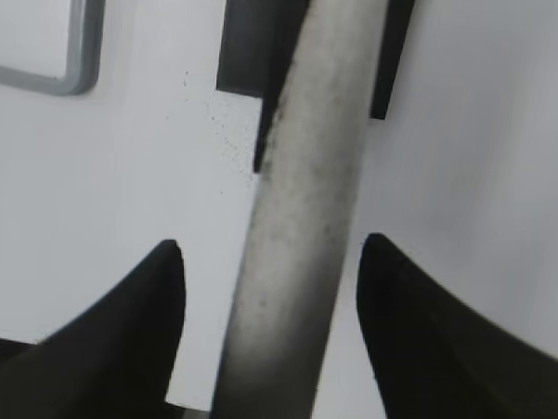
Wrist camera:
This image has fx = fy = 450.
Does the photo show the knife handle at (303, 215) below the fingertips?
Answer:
no
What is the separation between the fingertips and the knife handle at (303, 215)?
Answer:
approximately 5.4 centimeters
